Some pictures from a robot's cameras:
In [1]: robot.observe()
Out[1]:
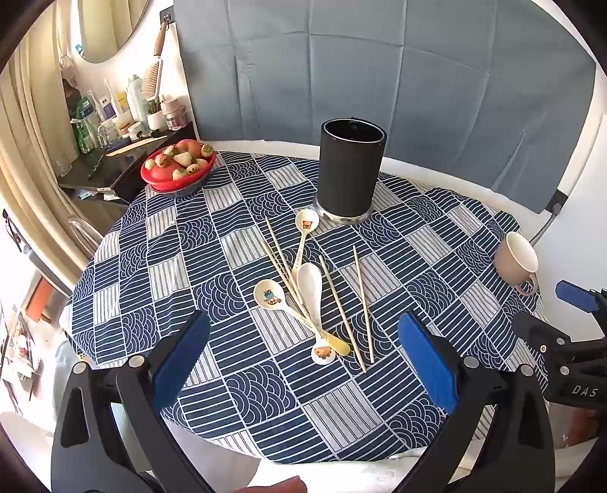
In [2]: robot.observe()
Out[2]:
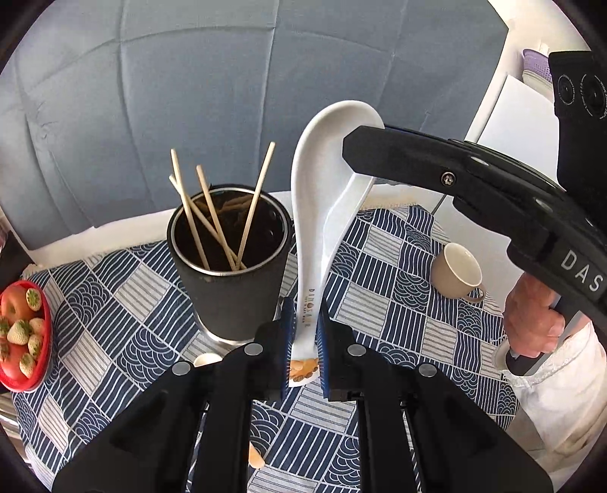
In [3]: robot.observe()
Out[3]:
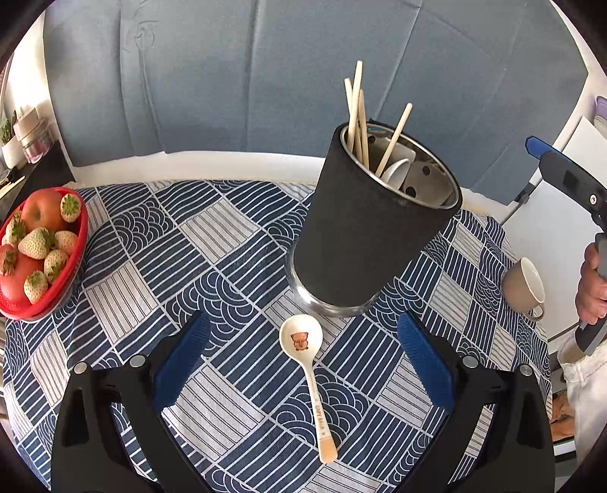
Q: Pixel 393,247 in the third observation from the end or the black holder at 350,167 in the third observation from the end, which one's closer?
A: black holder at 350,167 in the third observation from the end
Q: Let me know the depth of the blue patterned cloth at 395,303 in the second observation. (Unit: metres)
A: 0.355
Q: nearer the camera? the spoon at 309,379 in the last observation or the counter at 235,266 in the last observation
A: spoon
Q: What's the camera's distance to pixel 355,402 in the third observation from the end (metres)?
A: 0.237
